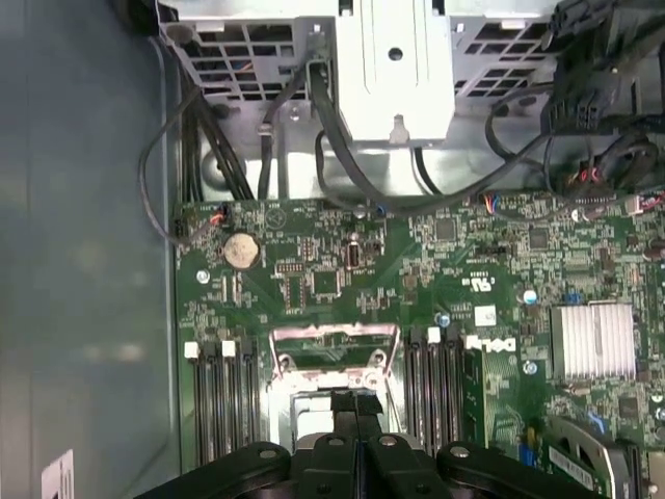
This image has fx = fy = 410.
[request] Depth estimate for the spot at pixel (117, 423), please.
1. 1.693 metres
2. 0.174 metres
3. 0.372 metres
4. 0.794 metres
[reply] 2.
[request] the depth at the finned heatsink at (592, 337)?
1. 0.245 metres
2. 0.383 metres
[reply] 1.
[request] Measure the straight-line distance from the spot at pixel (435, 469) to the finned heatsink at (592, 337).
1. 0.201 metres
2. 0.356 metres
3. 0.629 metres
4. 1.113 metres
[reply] 1.
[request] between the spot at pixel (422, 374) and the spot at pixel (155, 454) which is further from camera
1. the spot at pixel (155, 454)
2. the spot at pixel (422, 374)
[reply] 2.
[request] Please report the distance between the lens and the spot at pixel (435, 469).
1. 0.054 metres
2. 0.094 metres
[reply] 2.
